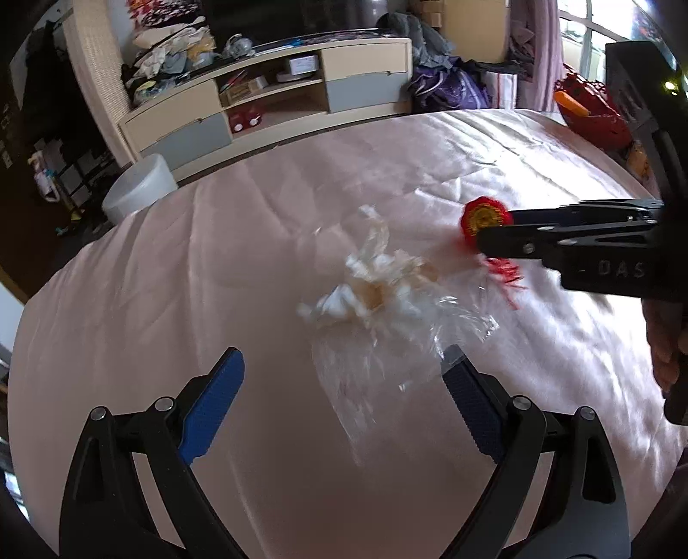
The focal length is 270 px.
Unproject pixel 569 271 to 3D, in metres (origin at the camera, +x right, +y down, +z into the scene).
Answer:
(0.104, -0.002, 0.089)

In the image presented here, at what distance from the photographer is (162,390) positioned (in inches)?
4.77

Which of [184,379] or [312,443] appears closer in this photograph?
[312,443]

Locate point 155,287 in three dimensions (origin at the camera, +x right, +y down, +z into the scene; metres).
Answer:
(-0.149, 0.008, 0.169)

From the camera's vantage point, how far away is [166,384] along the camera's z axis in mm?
123

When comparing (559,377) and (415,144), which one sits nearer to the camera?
(559,377)

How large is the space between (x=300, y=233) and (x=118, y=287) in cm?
17.9

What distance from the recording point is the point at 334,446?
4.07 inches

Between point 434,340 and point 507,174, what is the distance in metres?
0.201

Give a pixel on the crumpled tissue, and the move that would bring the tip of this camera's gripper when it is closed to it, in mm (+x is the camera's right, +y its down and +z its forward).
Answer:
(370, 284), offset (15, -30, 23)

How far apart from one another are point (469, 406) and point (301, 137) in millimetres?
1333

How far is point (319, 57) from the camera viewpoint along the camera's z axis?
2.963 ft

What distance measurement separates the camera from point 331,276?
0.161 m

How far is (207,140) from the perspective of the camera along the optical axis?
0.999 m

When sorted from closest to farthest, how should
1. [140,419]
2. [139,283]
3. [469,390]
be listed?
[140,419] → [469,390] → [139,283]

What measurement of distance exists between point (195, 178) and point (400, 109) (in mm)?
1122

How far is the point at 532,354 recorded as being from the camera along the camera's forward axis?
117 millimetres

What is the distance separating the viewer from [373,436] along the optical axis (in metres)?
0.105
